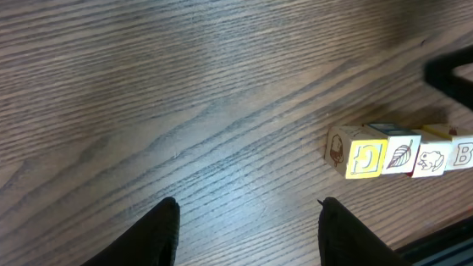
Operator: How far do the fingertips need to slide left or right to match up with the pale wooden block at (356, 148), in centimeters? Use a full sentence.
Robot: Measured sideways from the fingers, the position of the pale wooden block at (356, 148) is 7.7 cm to the right.
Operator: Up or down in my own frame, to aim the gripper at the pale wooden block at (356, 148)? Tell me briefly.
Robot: The gripper should go down.
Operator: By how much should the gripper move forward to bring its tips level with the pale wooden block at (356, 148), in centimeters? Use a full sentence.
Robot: The fingertips would come level with the pale wooden block at (356, 148) after a forward move of 9.0 cm.
